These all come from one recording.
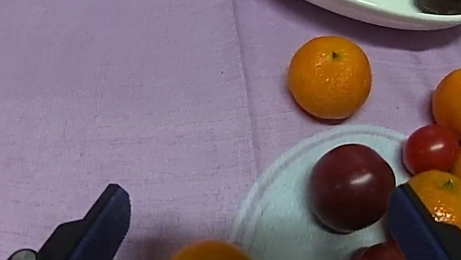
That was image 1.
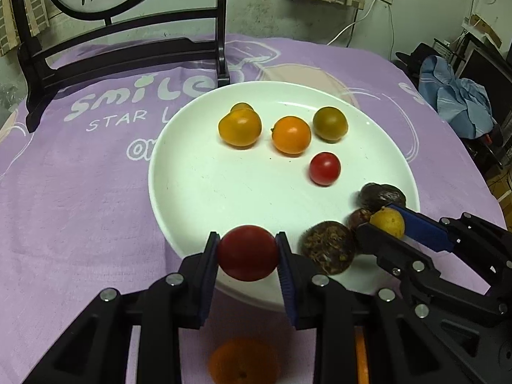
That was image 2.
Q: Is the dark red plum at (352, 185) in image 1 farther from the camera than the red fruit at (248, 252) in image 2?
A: yep
